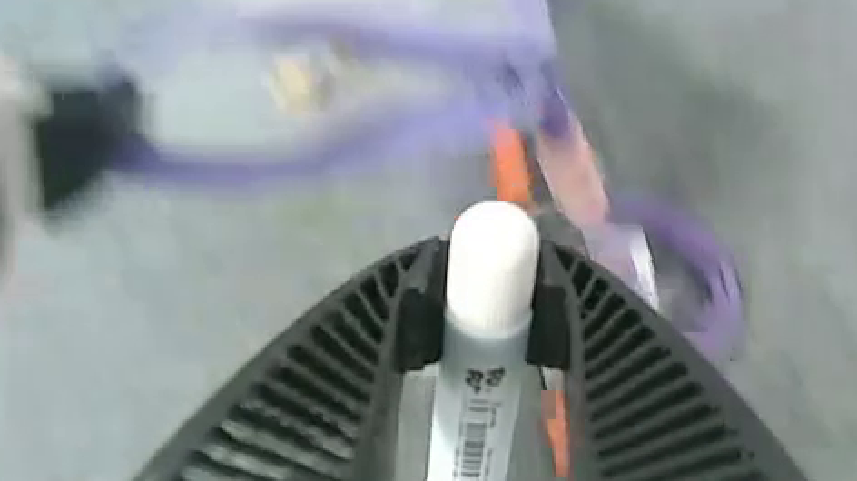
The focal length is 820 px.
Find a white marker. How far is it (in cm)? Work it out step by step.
Position in the image: (487, 284)
Edge pixels: (436, 380), (519, 389)
Size in the image = √((519 − 436)² + (389 − 380)²) = 83 px
Actual size ≈ 1.3 cm
Depth = focal length × actual size / size in the image = 820 × 1.3 / 83 = 12.8 cm
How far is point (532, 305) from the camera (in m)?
0.127
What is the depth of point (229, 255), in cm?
36.9
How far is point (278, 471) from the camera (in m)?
0.084
